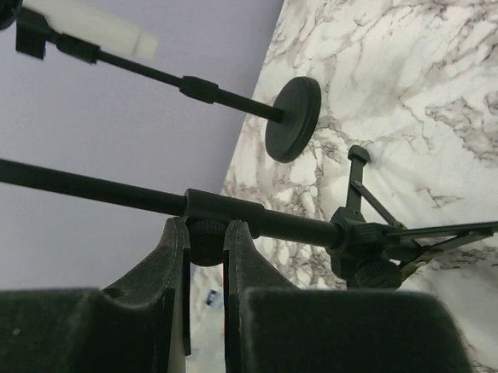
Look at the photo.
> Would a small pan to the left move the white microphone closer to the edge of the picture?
no
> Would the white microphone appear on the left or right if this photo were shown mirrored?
right
